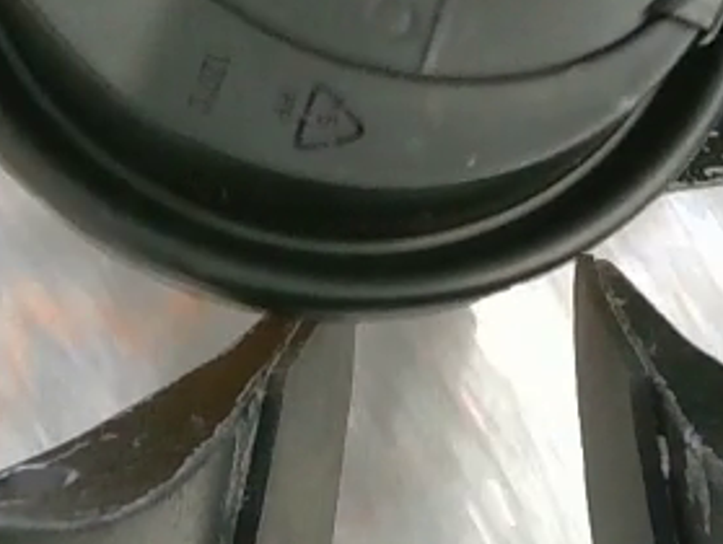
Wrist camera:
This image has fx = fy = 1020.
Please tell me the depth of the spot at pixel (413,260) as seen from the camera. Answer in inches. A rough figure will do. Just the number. 4
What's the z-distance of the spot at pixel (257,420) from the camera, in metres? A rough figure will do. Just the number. 0.09
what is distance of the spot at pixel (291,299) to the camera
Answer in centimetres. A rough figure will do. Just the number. 10
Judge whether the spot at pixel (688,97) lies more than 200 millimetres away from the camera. No.
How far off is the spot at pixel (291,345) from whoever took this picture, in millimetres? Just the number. 112
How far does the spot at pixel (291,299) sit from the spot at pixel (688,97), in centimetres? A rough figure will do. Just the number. 5
